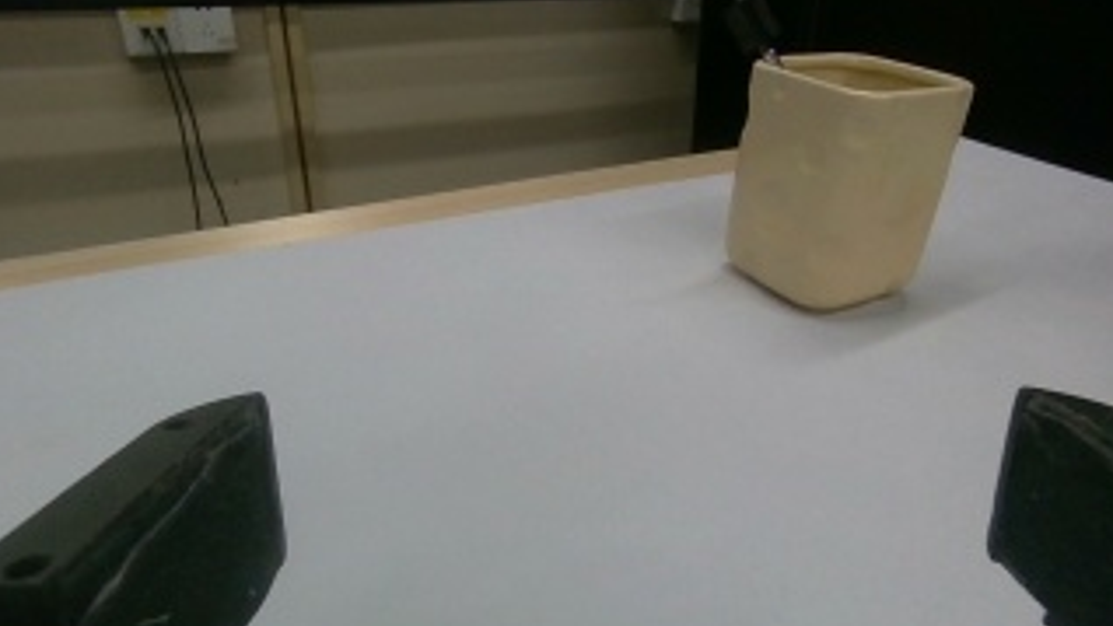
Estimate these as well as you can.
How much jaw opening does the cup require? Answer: About 0.098 metres, judging by the image.
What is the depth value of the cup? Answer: Close to 0.340 metres.
